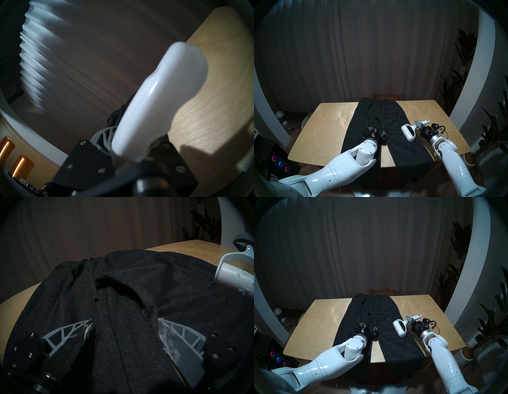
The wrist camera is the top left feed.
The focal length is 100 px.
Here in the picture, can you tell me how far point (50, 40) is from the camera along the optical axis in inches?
43.51

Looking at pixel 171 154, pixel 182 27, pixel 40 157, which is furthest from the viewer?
pixel 40 157

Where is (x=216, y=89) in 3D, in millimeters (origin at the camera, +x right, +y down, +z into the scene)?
(132, -11, 120)

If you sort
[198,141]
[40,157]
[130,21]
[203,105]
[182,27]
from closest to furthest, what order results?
[198,141]
[203,105]
[182,27]
[130,21]
[40,157]

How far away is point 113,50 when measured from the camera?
1023 millimetres

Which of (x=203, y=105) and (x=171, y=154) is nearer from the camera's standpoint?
(x=171, y=154)

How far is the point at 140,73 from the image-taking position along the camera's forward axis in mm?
1099

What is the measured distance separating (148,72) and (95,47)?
0.665 meters

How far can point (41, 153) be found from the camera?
1.161 metres

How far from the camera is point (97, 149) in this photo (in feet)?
0.234

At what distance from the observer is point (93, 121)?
5.596 ft

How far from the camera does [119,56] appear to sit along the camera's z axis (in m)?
1.042

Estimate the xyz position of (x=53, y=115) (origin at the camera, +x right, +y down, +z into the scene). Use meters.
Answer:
(-1.648, 0.414, 2.014)

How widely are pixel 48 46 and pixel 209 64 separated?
5.645 feet

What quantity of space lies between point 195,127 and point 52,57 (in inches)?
66.85

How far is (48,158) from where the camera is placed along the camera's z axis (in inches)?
46.46

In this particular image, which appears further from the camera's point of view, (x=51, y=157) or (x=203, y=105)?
(x=51, y=157)

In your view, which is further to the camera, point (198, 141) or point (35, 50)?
point (35, 50)

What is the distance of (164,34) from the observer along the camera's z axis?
813 millimetres

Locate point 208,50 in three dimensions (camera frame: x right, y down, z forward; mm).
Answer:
(185, -106, 182)

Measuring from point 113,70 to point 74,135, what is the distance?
1.944m

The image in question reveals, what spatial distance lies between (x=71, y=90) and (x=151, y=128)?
162.7 centimetres

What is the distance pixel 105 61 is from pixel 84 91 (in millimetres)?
568
